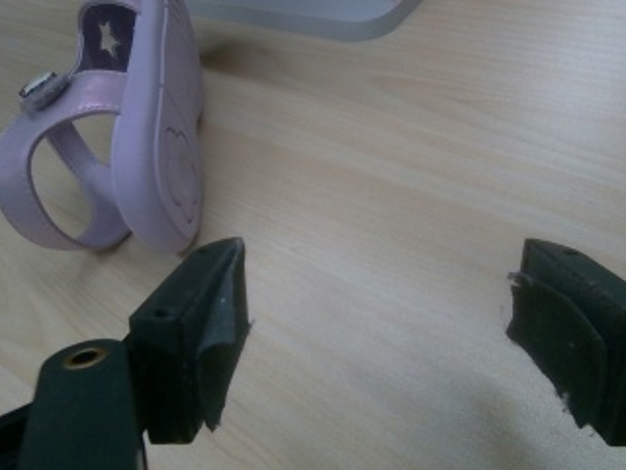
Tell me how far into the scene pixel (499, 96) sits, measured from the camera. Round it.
8 in
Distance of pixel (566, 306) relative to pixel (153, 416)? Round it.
3 in
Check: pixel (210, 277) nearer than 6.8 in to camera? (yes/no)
Yes
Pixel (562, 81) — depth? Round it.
8 in
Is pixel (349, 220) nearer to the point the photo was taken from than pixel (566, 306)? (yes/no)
No
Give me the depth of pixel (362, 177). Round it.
7 in
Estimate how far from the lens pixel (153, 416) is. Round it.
3 in
